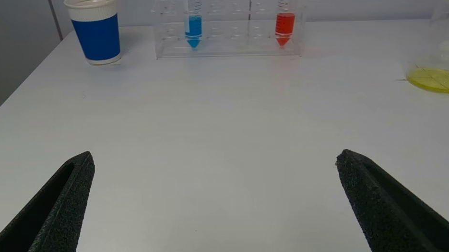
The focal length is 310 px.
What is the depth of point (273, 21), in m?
0.511
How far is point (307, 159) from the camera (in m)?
0.313
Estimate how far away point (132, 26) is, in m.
0.647
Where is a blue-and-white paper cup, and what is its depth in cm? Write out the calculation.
Pixel: (94, 17)
Opposite edges: (76, 32), (118, 29)
Size in the image = √((118 − 76)² + (32 − 29)²) = 42 px
Actual size ≈ 6.4 cm
Distance = focal length × actual size ÷ size in the image = 310 × 6.4 ÷ 42 = 47.2 cm
